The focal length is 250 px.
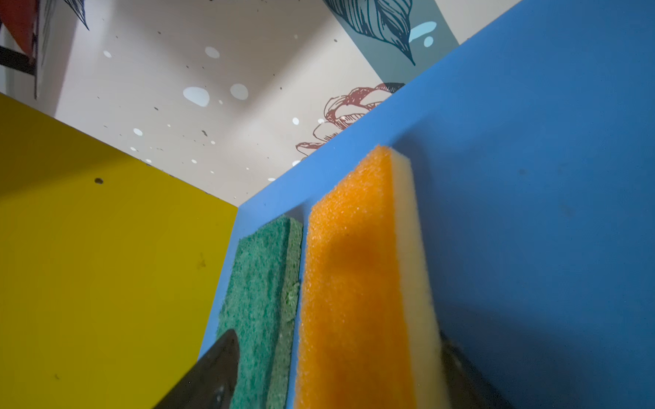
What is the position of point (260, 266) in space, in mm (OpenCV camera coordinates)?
(-48, 42, 182)

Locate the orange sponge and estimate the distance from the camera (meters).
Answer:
(355, 287), 0.108 meters

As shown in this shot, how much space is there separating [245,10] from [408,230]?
0.284m

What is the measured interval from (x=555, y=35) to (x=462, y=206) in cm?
8.9

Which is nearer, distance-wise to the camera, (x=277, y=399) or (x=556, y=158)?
(x=556, y=158)

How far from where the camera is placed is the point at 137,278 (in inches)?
8.72

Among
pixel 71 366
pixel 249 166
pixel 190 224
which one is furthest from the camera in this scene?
pixel 249 166

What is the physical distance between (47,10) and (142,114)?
0.414 feet

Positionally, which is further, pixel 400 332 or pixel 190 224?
pixel 190 224

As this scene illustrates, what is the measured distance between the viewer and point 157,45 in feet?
0.964

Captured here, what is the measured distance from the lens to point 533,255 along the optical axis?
0.089 m

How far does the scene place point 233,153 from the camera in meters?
0.424

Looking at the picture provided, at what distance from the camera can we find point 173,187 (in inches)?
10.52

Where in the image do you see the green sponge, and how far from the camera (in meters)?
[259,306], 0.164 meters

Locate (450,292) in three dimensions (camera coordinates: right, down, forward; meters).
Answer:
(0.051, 0.034, 0.104)

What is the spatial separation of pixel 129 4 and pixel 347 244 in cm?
34.0

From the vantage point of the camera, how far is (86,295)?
0.644 ft

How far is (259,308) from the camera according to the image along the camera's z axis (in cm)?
16.3

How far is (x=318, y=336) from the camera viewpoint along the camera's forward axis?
11.9 centimetres
